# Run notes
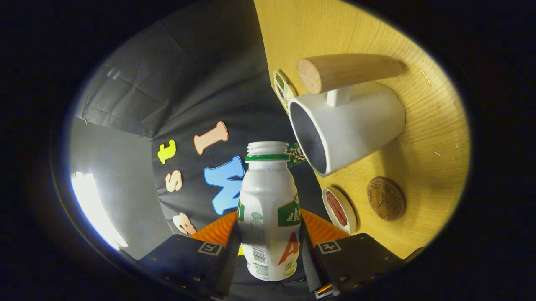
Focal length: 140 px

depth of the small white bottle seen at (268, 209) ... 4 in.
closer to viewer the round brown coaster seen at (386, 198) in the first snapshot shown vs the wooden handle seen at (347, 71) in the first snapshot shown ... The wooden handle.
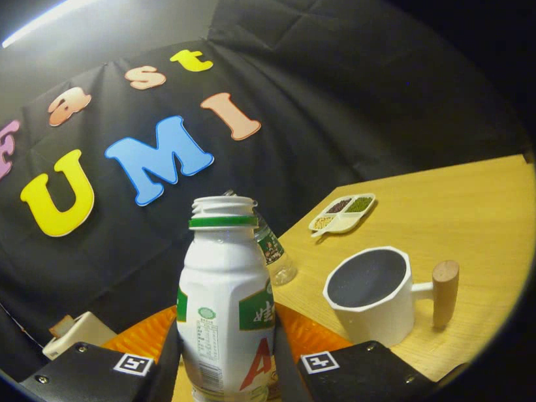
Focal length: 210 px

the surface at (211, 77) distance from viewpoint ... 38 in.
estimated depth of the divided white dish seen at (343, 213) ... 22 in.
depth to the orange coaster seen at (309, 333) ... 4 in.
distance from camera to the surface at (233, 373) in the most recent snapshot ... 3 in.
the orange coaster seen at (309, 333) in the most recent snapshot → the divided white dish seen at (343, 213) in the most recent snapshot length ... 19 in.
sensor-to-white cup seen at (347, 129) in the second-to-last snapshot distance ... 3 in.
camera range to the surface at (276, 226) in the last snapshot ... 35 in.
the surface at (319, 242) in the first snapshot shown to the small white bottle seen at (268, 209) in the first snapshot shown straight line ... 2 in.
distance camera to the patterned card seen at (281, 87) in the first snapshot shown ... 19 in.
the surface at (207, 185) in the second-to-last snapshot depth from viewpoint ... 34 in.
